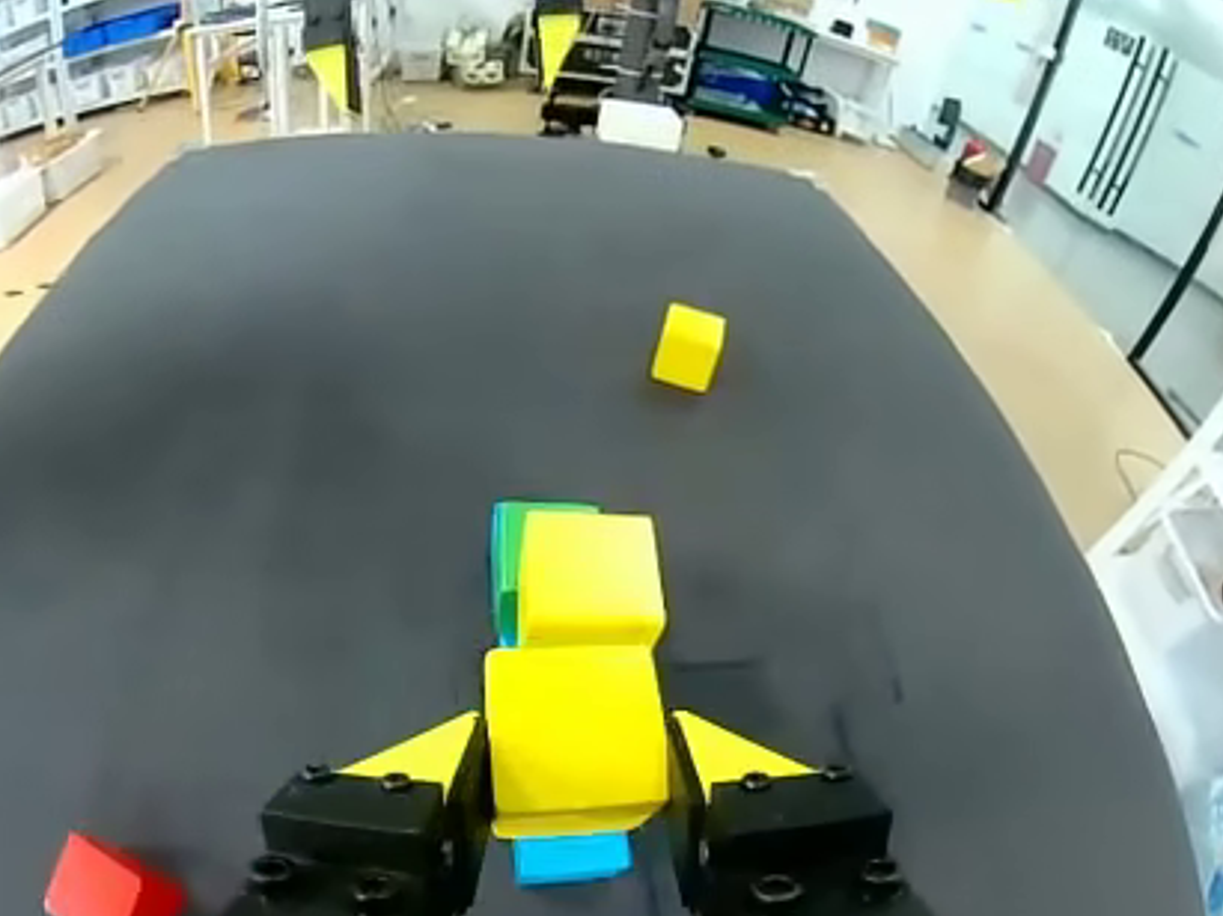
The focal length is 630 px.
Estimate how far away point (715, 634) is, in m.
0.234
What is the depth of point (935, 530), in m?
0.290
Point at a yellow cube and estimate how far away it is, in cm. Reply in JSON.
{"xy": [694, 334], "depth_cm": 30.7}
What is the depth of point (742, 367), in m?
0.346
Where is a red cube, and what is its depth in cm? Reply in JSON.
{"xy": [141, 899], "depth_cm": 11.1}
